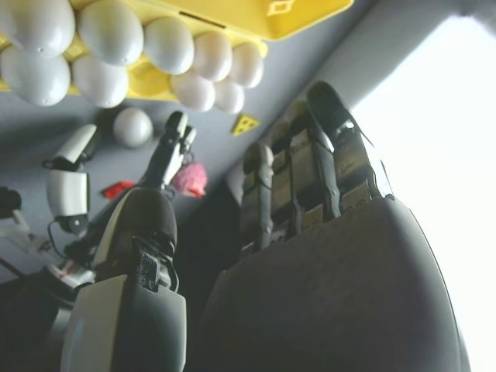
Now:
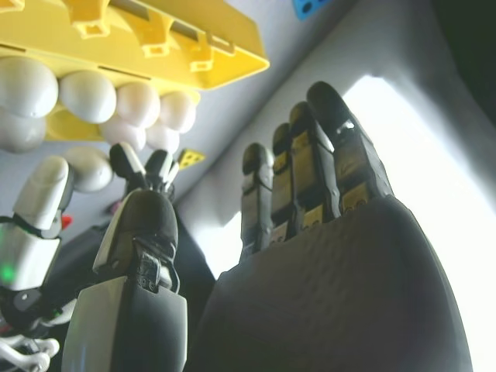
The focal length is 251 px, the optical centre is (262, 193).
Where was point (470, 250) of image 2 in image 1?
out of view
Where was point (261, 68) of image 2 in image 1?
[340, 8]
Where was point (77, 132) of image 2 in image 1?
[152, 89]
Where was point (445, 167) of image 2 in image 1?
out of view
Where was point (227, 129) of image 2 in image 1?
[283, 91]
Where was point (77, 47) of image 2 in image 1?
out of view
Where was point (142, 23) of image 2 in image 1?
out of view
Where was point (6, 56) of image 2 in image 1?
[98, 0]
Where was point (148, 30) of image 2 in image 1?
out of view
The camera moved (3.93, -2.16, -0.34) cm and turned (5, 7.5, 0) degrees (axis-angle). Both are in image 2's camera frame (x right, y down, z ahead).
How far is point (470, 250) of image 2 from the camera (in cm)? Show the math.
Same point in image 1: out of view, so can't triangulate
Estimated depth ≈ 31.9 cm
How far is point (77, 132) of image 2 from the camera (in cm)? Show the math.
Same point in image 1: (152, 89)
Lens distortion: small
Corrected for the turn = (152, 89) rotated by (-5, -7.5, 0) degrees = (115, 108)
Disparity in x = 115 - 77 = 38 px
Pixels from centre = 115 - 262 = -147 px
Depth = (focal length × move right - pixels from centre × move ahead) / disparity = (251 × 3.93 - (-147) × (-0.34)) / 38 = (986.43 - 49.98) / 38 = 936.45 / 38 = 24.6 cm
